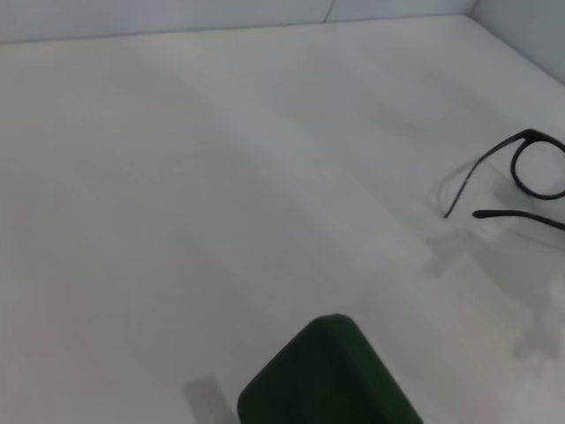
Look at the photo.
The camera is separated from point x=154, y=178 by 35.6 centimetres.
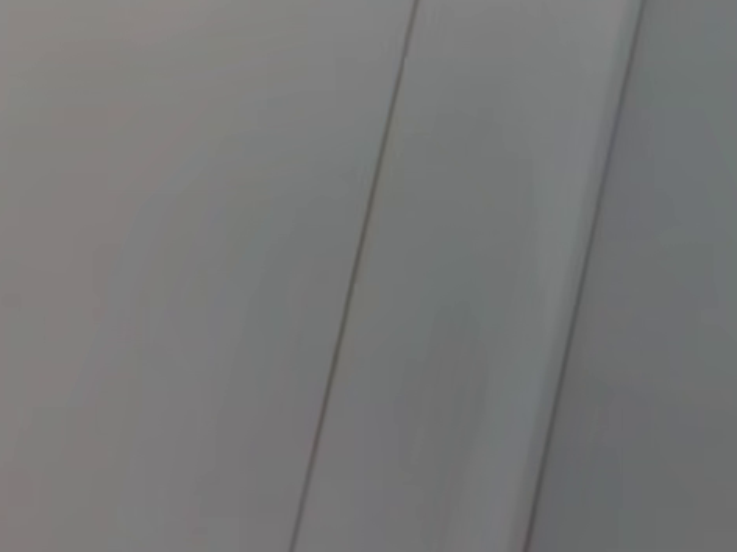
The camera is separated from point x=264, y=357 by 44.4 centimetres.
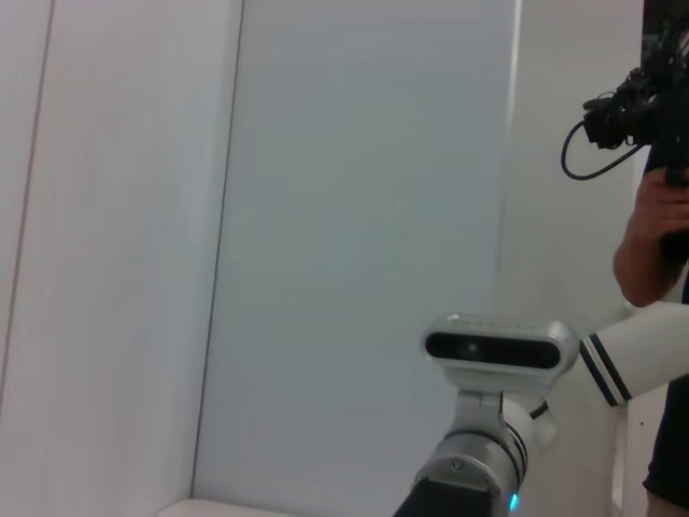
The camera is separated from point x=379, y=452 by 83.7 centimetres.
